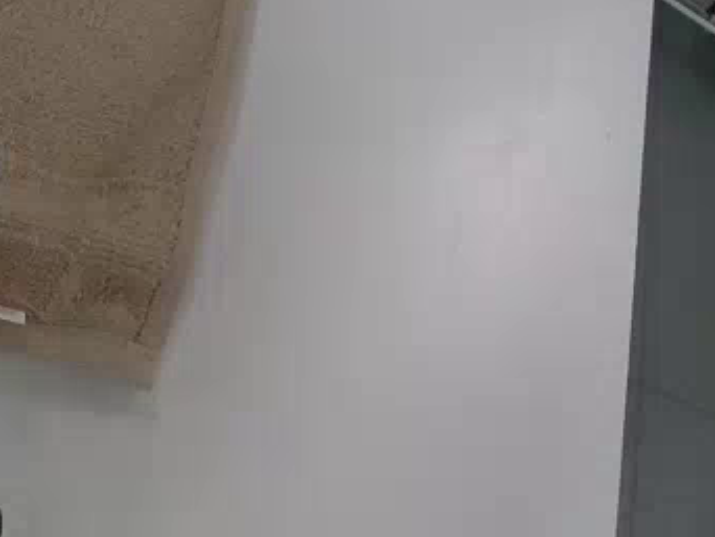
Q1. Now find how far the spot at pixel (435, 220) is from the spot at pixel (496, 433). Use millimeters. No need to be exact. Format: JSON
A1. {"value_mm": 85}

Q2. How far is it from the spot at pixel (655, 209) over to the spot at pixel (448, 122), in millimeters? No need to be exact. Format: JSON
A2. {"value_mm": 1422}

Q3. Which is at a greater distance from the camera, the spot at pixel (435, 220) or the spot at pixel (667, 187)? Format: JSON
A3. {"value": "spot at pixel (667, 187)"}

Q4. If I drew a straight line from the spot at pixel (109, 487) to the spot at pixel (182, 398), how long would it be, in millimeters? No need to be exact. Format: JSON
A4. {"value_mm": 36}

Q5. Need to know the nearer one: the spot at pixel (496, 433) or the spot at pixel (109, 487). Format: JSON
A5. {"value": "spot at pixel (109, 487)"}

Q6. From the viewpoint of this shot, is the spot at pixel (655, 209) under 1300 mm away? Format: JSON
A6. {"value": false}

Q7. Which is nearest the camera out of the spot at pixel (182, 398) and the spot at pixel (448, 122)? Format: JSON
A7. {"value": "spot at pixel (182, 398)"}

